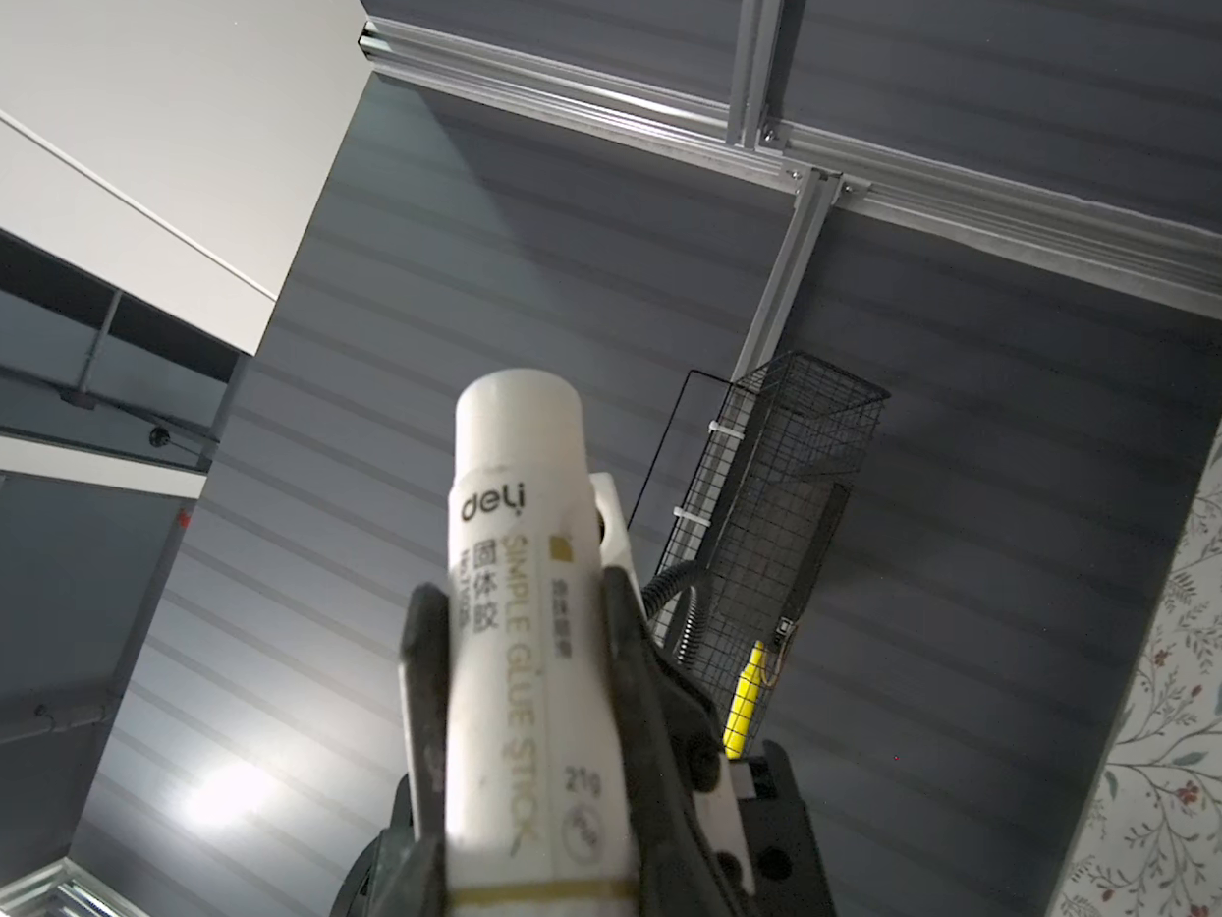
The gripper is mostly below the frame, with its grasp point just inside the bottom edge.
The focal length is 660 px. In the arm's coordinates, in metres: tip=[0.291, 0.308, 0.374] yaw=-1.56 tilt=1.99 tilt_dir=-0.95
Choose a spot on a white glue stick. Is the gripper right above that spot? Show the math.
White glue stick: at (517, 489)
Going straight down, the gripper lands: right of the picture
Gap right in the picture ≈ 0.039 m (measured parallel to the ground, though from here the point appears left of the landing spot)
Gap up in the picture ≈ -0.023 m
Picture right, in the arm's axes = (cos(yaw), sin(yaw)) = (cos(-1.56), sin(-1.56)) = (0.011, -1.000)
Picture up, in the arm's axes = (-sin(yaw), cos(yaw)) = (1.000, 0.011)
Move = gap right * picture right + gap up * picture up = 0.039 * (0.011, -1.000) + (-0.023) * (1.000, 0.011) = (-0.023, -0.039) m
Target = tip + move = (0.291, 0.308) + (-0.023, -0.039) = (0.268, 0.269) m
Distance to move = sqrt((-0.023)^2 + (-0.039)^2) = 0.045 m
Lined up (within 0.02 m)? 0.045 >= 0.02, so no
